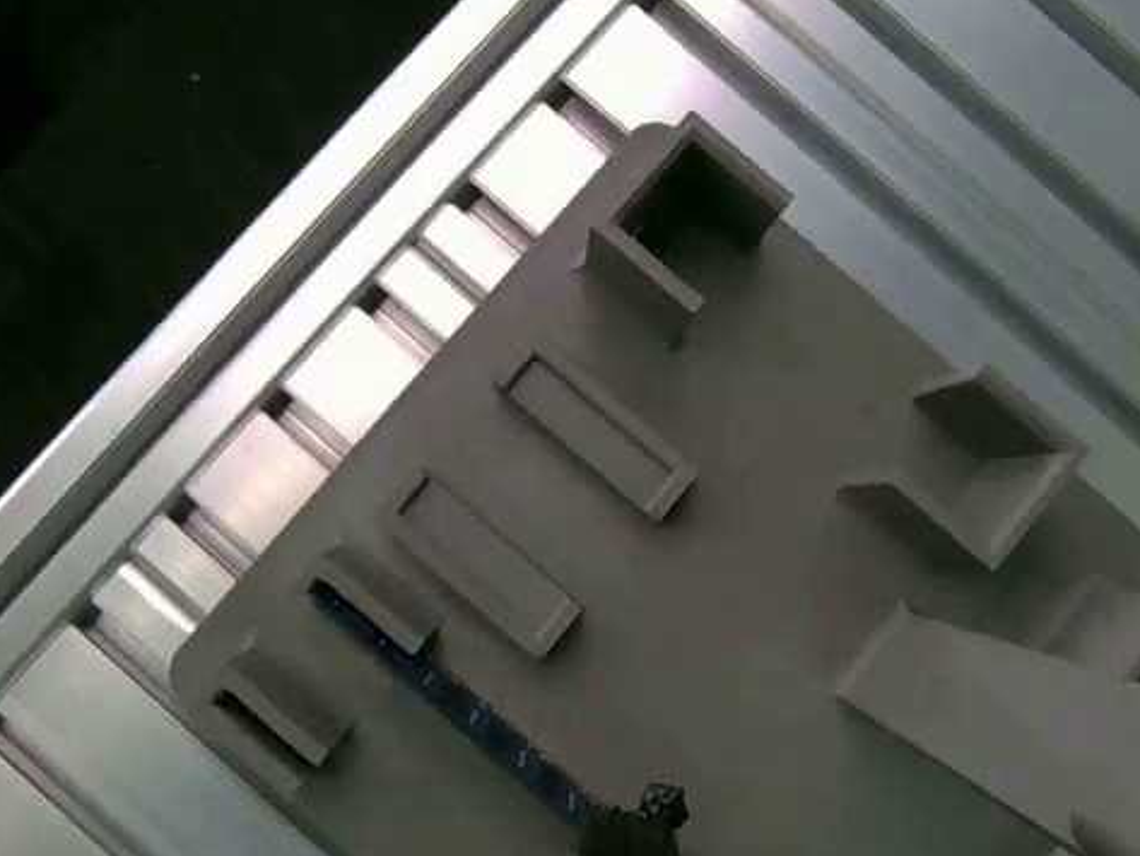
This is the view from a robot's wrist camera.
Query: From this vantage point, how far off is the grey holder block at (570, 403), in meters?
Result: The camera sees the grey holder block at (570, 403) at a depth of 0.253 m.
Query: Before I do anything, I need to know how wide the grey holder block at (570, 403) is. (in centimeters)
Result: The real-world width of the grey holder block at (570, 403) is close to 1.8 cm.
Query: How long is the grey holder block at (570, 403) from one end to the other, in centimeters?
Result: The longest visible dimension of the grey holder block at (570, 403) is 5.6 cm.
